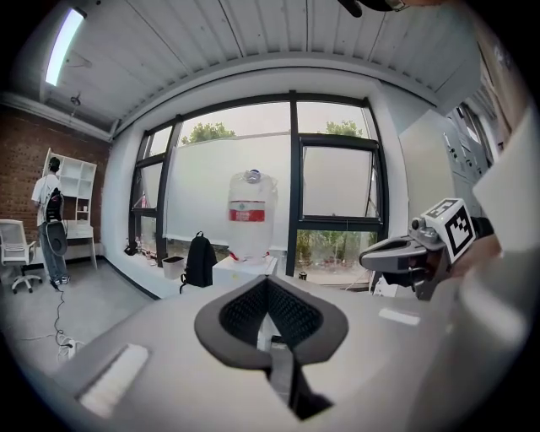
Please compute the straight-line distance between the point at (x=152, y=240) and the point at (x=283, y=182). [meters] The distance separating the point at (x=152, y=240) and the point at (x=283, y=182) is roughly 2.11 m.
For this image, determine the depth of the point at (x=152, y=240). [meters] The point at (x=152, y=240) is at a depth of 1.56 m.
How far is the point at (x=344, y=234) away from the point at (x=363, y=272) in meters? The distance from the point at (x=344, y=234) to the point at (x=363, y=272) is 0.52 m.
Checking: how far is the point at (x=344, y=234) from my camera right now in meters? In this image, the depth of the point at (x=344, y=234) is roughly 1.19 m.
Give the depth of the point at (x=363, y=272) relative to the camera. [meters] The distance between the camera and the point at (x=363, y=272) comes out to 1.16 m.
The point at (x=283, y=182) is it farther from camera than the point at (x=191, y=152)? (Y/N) N.
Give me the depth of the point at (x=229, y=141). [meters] The z-distance from the camera to the point at (x=229, y=141) is 1.37 m.
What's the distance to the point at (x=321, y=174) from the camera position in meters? In this image, the depth of the point at (x=321, y=174) is roughly 1.25 m.
